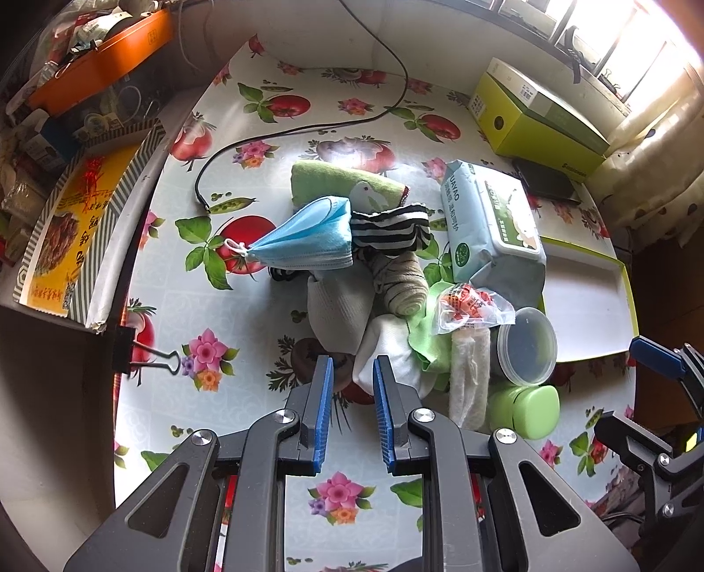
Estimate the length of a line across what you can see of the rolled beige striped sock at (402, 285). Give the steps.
Physical span ≈ 4.2 cm
Edge pixels: (375, 291), (425, 280)
Apparent span = √((425 - 375)² + (291 - 280)²) = 51 px
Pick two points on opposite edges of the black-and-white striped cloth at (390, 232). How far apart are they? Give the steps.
Physical span ≈ 3.6 cm
Edge pixels: (388, 209), (394, 258)
Apparent span = √((394 - 388)² + (258 - 209)²) = 49 px
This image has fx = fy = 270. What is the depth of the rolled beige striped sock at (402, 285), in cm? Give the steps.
Distance from the camera = focal length × physical span / apparent span = 270 × 4.2 / 51 = 22.2 cm
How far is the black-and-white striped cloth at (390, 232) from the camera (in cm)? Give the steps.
Distance from the camera = focal length × physical span / apparent span = 270 × 3.6 / 49 = 19.8 cm
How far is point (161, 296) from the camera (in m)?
0.229
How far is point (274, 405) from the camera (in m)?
0.215
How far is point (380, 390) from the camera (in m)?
0.096
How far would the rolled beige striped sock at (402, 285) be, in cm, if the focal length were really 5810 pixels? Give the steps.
Distance from the camera = focal length × physical span / apparent span = 5810 × 4.2 / 51 = 478.5 cm
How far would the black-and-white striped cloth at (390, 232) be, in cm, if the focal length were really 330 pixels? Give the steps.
Distance from the camera = focal length × physical span / apparent span = 330 × 3.6 / 49 = 24.2 cm
